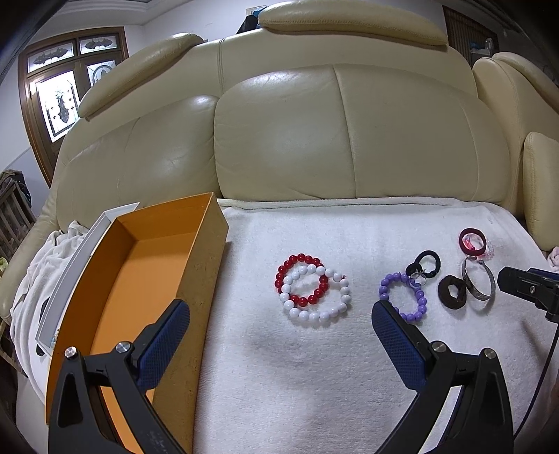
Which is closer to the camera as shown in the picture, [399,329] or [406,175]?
[399,329]

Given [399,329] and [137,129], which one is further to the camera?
[137,129]

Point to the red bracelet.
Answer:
(302, 279)

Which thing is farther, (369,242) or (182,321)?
(369,242)

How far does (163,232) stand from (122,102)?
52.8cm

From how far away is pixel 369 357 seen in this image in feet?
0.494

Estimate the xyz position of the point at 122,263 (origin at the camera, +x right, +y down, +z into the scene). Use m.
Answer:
(-0.259, 0.040, 0.285)

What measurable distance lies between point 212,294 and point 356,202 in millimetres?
243

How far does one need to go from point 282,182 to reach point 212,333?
243 mm

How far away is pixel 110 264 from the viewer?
25.9 centimetres

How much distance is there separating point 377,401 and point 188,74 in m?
0.694

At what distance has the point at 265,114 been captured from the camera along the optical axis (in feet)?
1.058

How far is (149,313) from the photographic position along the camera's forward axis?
0.211 metres

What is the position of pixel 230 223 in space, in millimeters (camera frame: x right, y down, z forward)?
(-75, -25, 325)

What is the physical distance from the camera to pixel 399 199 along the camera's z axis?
30.2 cm

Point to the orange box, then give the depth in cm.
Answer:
[140, 272], 26.1 cm

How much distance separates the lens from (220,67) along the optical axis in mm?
388

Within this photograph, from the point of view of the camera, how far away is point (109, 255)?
0.848 ft

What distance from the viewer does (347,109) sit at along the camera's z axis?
281mm
